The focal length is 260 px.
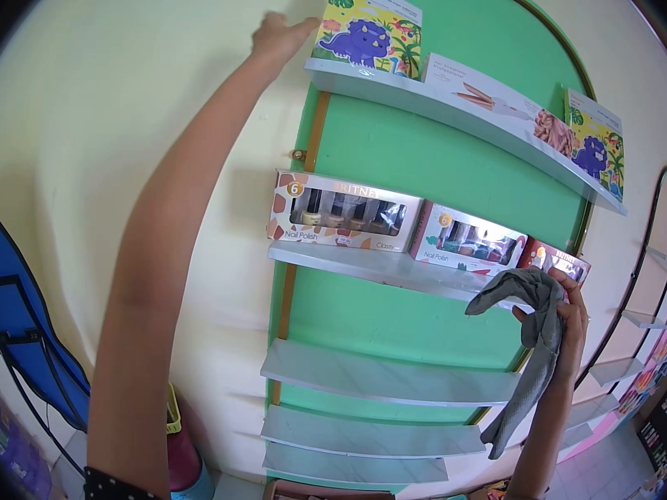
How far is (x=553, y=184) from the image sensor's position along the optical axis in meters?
0.36

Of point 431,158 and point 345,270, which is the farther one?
point 431,158

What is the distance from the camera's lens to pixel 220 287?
18.86 inches

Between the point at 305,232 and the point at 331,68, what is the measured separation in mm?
212

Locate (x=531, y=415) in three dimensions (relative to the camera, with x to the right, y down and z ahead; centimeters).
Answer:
(23.3, 19.4, 18.5)

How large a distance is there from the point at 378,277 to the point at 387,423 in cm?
48.9

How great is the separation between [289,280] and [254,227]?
113 mm

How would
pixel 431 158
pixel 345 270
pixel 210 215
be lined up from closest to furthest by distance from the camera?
pixel 345 270 → pixel 431 158 → pixel 210 215

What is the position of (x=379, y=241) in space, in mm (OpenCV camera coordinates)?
(67, -12, 373)

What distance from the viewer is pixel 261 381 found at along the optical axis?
0.55 metres

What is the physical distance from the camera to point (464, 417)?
0.57 m

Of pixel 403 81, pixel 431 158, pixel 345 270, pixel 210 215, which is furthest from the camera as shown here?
pixel 210 215

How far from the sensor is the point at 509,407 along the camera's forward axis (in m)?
0.17

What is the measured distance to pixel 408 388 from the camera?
40.5 centimetres

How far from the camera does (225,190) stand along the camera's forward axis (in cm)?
41.7

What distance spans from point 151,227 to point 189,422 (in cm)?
89.1

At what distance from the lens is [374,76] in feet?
0.79

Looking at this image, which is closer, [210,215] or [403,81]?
[403,81]

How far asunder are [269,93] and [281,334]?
0.45 metres

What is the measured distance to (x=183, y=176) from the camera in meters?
0.15

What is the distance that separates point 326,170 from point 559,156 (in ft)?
1.20

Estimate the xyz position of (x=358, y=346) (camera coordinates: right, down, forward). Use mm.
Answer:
(50, 195, 492)
